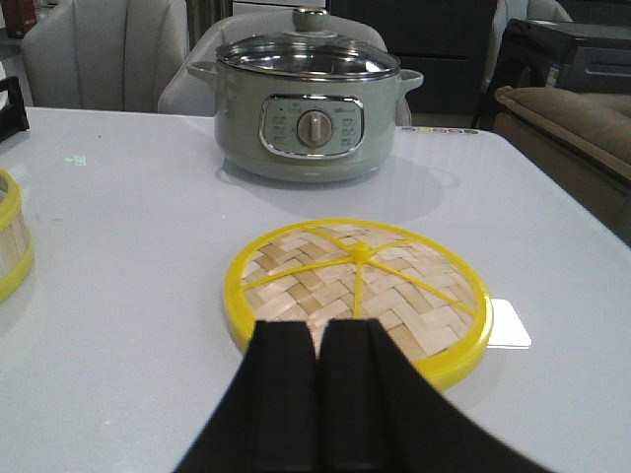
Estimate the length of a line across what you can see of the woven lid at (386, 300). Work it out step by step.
True size: about 21.0 cm
Edge pixels: (230, 269), (491, 322)
Size in pixels = sqrt((491 - 230)^2 + (322 - 269)^2) = 266 px
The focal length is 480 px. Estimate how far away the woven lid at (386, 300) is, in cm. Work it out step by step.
Depth = focal length * true size / size in pixels = 480 * 21.0 / 266 = 37.9 cm
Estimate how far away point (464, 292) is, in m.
0.39
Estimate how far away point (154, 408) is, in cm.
30.3
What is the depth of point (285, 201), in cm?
57.4
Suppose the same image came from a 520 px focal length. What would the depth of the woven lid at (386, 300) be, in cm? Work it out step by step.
Depth = focal length * true size / size in pixels = 520 * 21.0 / 266 = 41.1 cm
